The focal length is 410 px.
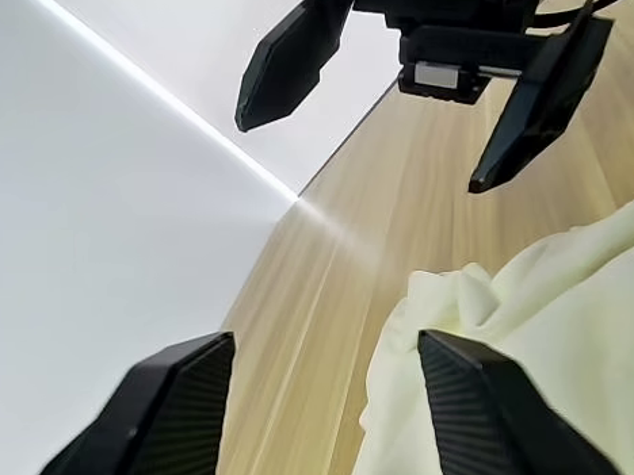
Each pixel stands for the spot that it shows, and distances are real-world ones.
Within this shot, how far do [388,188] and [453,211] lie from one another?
0.171 meters

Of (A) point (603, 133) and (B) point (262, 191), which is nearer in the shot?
(A) point (603, 133)

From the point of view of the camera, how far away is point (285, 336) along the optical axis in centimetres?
47.9

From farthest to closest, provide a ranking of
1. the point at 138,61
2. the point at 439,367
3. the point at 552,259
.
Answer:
the point at 138,61
the point at 552,259
the point at 439,367

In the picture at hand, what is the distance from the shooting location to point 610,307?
178 millimetres

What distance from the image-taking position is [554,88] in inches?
5.82

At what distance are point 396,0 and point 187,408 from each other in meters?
0.195

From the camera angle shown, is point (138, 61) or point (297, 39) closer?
point (297, 39)

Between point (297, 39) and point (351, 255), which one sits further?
point (351, 255)

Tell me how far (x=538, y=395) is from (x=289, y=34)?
0.170 m

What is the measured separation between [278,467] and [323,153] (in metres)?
0.742

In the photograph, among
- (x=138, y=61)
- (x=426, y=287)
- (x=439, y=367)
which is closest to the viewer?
(x=439, y=367)

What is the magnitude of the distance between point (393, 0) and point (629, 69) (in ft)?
0.665

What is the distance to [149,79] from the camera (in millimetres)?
935

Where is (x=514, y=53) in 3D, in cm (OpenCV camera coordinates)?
(8.0, -7.4, 17.9)

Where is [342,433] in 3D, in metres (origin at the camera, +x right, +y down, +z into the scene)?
(0.018, 0.141, 0.279)

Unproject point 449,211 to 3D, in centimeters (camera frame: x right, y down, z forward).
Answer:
(11.6, -2.2, 36.9)

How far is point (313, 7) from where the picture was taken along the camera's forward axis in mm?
195

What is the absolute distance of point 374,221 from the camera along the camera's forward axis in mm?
496

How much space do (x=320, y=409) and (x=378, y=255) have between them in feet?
0.562

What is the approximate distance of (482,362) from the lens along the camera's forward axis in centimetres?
7.1

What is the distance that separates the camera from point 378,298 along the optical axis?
36.8 cm

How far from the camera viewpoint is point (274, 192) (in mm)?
990
